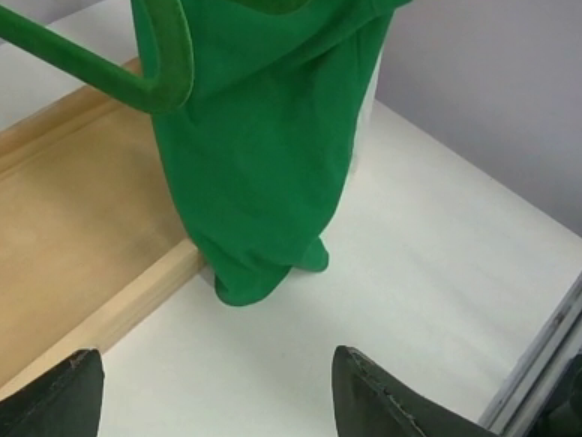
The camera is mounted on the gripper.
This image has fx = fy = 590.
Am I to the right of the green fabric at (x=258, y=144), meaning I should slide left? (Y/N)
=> N
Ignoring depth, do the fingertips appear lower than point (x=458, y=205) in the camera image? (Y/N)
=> Y.
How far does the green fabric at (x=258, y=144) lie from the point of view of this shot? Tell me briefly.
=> It's 0.458 m away.
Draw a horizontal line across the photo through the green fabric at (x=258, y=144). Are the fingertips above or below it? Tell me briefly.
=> In the photo, the fingertips are below the green fabric at (x=258, y=144).
